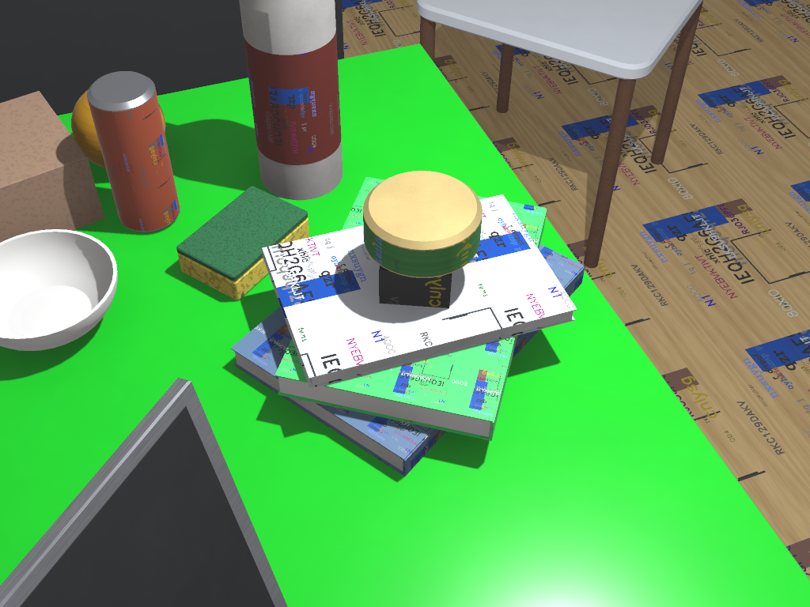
Prompt: What depth would a depth sensor at the camera report for the bowl at pixel [53, 288]? [cm]
Response: 80.2 centimeters.

Prompt: Tell me the distance from the camera to the spot at pixel [384, 223]. [cm]
Response: 68.2 centimeters.

Prompt: For this image, determine the depth of the can at pixel [422, 224]. [cm]
Response: 68.2 centimeters.

Prompt: Compute the depth of the spot at pixel [573, 248] in camera coordinates. [cm]
Response: 197.2 centimeters.

Prompt: What's the z-distance of the sponge at pixel [240, 241] from the camera? [cm]
Response: 80.7 centimeters.

Prompt: What's the camera depth reading for the spot at pixel [131, 336]? [cm]
Response: 77.2 centimeters.

